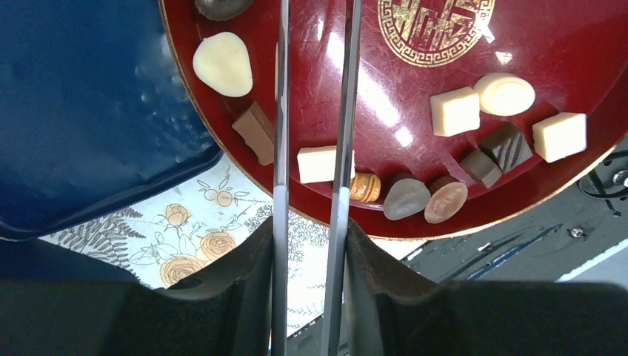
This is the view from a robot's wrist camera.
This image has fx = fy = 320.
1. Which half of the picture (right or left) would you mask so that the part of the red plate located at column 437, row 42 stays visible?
Left.
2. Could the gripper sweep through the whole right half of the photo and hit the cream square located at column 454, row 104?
Yes.
